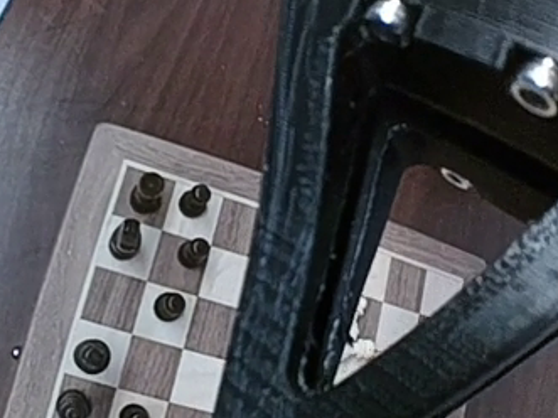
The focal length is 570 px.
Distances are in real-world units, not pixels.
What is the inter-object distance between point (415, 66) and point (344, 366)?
0.909ft

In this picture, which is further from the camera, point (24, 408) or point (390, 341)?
point (390, 341)

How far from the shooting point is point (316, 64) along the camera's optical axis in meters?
0.074

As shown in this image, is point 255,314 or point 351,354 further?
point 351,354

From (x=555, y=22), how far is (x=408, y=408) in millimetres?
47

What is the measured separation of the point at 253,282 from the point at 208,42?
340mm

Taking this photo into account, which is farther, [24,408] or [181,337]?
[181,337]

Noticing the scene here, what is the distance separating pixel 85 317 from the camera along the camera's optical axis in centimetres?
29.1

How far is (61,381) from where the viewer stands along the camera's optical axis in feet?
0.911

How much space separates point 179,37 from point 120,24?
0.137ft

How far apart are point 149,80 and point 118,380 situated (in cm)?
19.4

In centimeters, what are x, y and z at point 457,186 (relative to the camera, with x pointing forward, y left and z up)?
(44.0, -14.2, 1.9)

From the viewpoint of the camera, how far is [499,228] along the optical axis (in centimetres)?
44.7

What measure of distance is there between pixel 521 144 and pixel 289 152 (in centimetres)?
3.1

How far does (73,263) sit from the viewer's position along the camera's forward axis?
0.972 ft

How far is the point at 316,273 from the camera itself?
0.078 meters

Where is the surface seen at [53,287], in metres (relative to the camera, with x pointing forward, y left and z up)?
(0.289, 0.121, -0.042)

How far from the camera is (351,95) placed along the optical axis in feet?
0.258

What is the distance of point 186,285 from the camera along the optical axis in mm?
316

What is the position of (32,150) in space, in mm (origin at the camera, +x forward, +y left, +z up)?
(325, 149, 37)

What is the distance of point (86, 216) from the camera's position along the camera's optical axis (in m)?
0.305

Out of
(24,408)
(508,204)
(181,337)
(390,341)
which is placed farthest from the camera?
(390,341)

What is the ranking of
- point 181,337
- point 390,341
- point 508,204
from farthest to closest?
point 390,341 > point 181,337 > point 508,204
